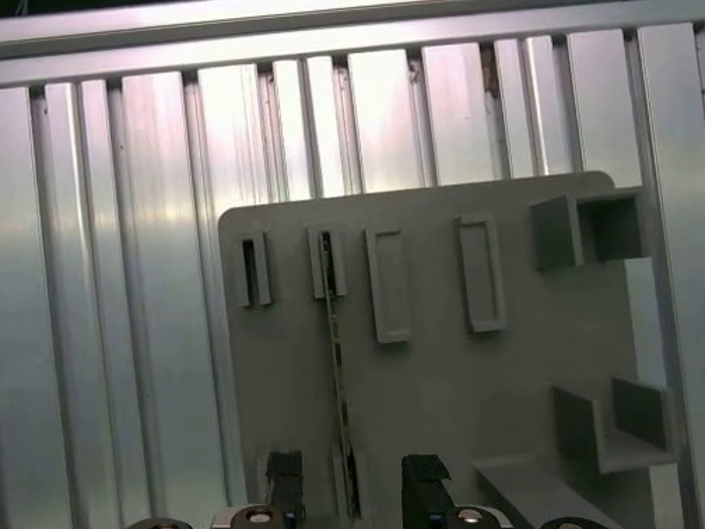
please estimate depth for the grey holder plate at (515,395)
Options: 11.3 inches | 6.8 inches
11.3 inches
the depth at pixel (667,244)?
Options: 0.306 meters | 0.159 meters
0.306 meters
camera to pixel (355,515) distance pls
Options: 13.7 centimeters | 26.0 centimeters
26.0 centimeters
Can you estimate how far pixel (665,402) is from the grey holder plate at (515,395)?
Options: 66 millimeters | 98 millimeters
66 millimeters
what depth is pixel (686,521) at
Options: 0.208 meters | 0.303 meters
0.303 meters
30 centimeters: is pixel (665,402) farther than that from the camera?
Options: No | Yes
No
